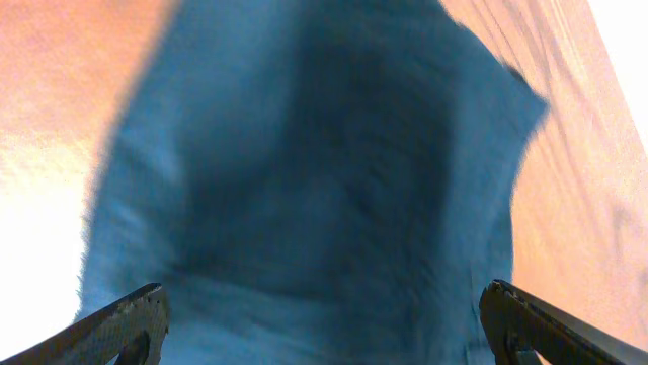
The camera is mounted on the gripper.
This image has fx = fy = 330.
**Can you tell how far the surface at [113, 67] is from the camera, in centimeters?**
Around 17.4 cm.

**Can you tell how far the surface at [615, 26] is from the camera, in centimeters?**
Around 32.3 cm.

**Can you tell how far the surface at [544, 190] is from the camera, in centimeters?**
Around 31.2 cm.

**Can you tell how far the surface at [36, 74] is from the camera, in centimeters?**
Around 16.1 cm.

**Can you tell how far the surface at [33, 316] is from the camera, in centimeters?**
Around 16.2 cm.

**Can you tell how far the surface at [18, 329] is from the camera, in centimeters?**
Around 16.1 cm.

